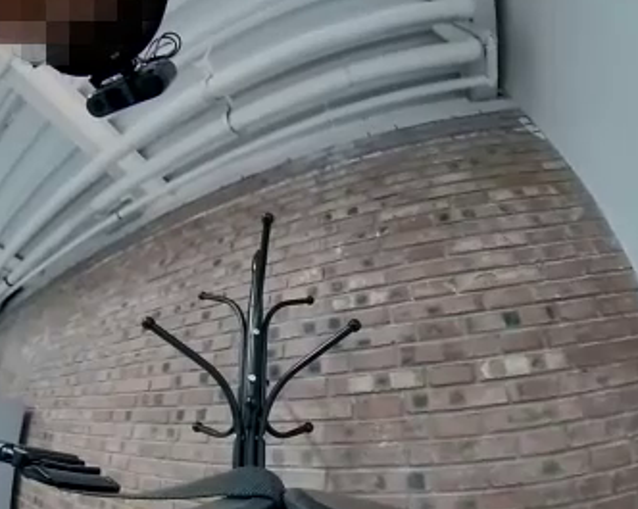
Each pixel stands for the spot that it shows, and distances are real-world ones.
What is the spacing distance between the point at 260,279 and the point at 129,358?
0.848 meters

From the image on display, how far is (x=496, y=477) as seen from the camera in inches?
17.57

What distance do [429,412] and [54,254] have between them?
2.267 m

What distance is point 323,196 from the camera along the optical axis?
3.718ft

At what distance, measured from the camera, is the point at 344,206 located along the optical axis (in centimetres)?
106.4

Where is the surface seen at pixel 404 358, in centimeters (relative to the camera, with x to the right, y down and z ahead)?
(21.5, 24.4, 67.2)

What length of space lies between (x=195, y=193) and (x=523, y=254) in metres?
1.455

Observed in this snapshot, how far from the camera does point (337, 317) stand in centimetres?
79.7

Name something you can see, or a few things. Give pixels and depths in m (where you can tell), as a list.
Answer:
- strap (233, 484)
- coat rack (260, 350): 0.468 m

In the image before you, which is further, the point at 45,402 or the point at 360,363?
the point at 45,402

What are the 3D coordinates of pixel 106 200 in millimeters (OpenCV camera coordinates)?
(-1081, -345, 1327)

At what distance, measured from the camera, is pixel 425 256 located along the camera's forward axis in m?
0.838

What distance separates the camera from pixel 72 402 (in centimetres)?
92.7

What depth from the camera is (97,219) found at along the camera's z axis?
1441 millimetres

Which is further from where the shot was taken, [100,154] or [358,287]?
[100,154]

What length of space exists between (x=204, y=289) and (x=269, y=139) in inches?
27.26

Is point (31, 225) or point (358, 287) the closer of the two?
point (358, 287)

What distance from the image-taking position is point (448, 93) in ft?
4.306
